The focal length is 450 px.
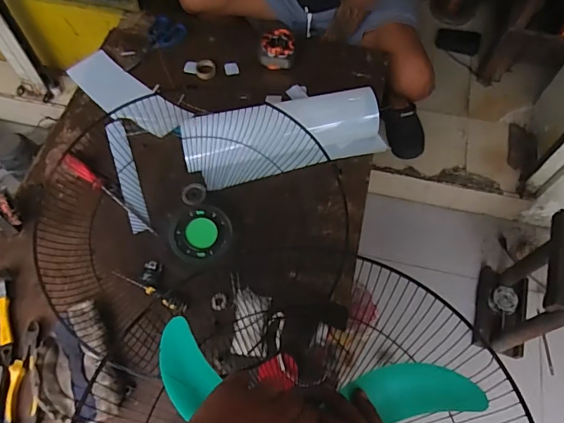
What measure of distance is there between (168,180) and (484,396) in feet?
2.079

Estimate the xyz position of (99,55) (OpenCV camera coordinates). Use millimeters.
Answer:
(-404, -346, 989)

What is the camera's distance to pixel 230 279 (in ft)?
2.513

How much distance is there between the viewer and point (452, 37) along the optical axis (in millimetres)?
1757

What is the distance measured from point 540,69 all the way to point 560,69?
0.060m

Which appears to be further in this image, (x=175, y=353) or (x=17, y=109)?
(x=17, y=109)

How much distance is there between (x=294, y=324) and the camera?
73.4 cm

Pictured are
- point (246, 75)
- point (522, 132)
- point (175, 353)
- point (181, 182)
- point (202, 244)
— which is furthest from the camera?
point (522, 132)

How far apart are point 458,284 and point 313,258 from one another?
0.902 m

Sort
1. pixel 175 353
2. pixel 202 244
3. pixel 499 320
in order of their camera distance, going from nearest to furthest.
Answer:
pixel 175 353 → pixel 202 244 → pixel 499 320

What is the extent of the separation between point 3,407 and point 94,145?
1.570ft

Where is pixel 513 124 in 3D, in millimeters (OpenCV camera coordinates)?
(819, -310, 1583)

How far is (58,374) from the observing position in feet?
2.256

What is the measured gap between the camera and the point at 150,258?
77.1 centimetres

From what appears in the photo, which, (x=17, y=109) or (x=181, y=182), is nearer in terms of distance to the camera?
(x=181, y=182)

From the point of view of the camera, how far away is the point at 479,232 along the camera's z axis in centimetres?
156.7

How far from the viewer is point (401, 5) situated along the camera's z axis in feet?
3.785

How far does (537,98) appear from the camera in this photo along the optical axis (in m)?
1.561

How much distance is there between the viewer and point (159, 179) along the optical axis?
0.860 metres

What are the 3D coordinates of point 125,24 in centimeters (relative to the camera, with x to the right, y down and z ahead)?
(-37.2, -44.4, 106.1)

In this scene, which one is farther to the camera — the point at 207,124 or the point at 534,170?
the point at 534,170

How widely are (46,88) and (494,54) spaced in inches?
61.08

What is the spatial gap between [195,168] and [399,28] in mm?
634
